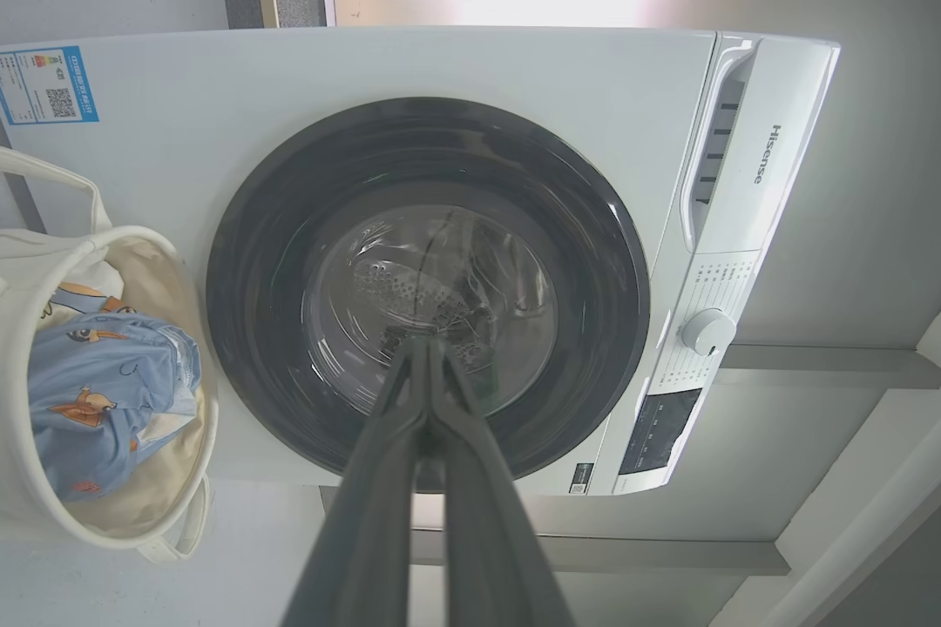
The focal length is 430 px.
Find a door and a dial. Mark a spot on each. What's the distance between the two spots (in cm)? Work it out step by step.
Door: at (577, 218), depth ≈ 42.5 cm
Dial: at (707, 331), depth ≈ 49.0 cm
Difference across the image ≈ 21.0 cm
Depth difference = 49.0 − 42.5 = 6.5 cm
Distance = √(difference across the image² + depth difference²) = √(21.0² + 6.5²) = 22.0 cm
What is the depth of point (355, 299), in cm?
53.6
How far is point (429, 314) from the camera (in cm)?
54.3
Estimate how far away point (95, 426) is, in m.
0.34
